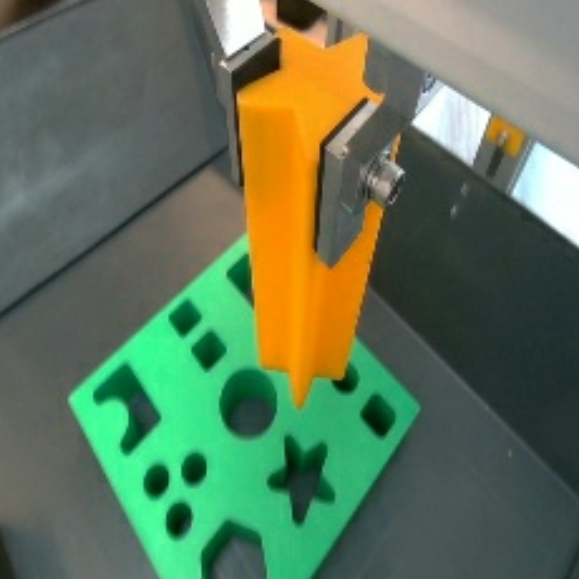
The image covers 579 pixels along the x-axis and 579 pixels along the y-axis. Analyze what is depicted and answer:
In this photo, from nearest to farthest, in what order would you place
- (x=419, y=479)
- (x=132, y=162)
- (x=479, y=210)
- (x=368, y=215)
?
(x=368, y=215) < (x=479, y=210) < (x=419, y=479) < (x=132, y=162)

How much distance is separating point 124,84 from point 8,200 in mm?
181

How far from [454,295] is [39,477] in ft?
1.400

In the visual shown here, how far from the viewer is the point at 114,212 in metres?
0.505

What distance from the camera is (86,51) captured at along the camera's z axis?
1.593 ft

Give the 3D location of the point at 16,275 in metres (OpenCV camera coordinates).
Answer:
(-0.324, -0.012, 0.449)

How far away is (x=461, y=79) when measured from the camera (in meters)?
0.075

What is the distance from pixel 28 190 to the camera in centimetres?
45.6

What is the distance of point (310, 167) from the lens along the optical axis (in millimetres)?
119

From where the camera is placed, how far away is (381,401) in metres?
0.369

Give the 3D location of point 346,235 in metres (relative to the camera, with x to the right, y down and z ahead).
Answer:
(0.019, -0.014, 0.132)

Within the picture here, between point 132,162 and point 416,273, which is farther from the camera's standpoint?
point 132,162

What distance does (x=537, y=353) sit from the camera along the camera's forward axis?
14.16 inches

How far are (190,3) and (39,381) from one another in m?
0.429

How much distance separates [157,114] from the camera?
533 mm

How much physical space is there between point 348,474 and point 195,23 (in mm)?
501

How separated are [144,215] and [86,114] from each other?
0.118 metres

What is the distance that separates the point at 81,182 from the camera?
19.12 inches

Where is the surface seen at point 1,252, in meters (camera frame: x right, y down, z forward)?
(-0.338, -0.032, 0.441)

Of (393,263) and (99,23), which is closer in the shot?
(393,263)

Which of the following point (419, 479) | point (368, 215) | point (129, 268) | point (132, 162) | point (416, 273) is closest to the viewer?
point (368, 215)

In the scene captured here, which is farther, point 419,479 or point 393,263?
point 393,263

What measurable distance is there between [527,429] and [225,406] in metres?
0.296
